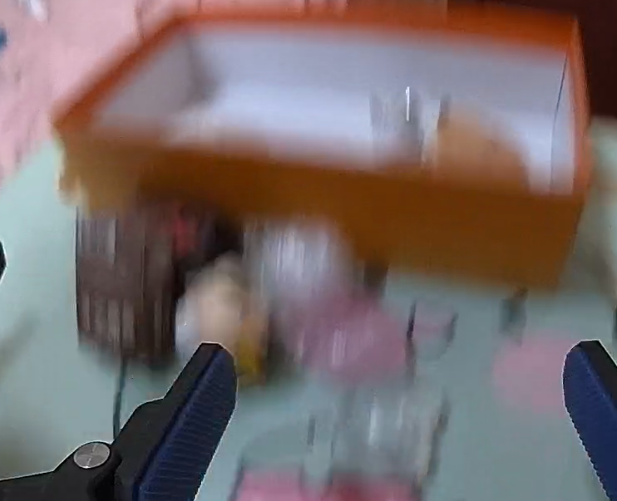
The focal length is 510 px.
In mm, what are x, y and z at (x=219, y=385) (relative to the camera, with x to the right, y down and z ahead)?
(-20, 29, 107)

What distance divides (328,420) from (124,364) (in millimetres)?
92

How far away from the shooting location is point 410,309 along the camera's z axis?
0.21 meters

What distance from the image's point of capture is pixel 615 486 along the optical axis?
0.238ft

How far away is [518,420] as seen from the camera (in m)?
0.17

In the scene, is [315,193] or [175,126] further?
[175,126]

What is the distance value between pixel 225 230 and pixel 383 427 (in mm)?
104

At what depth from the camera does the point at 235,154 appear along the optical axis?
0.626 ft

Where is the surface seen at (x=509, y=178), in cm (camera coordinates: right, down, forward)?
(6.5, -2.3, 15.7)

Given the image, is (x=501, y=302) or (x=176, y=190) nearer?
(x=501, y=302)

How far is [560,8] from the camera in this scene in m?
0.77

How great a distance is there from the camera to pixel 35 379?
8.28 inches

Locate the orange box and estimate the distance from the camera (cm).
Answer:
(350, 222), 19.8 cm

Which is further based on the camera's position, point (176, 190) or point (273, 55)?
point (273, 55)

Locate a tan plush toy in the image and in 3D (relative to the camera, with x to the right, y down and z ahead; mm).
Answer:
(475, 147), at (72, -45, 212)

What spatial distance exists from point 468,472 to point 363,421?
0.04 meters

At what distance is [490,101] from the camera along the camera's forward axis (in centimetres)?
26.6

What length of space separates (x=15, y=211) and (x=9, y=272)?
55mm

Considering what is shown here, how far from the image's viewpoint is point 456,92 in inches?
10.66
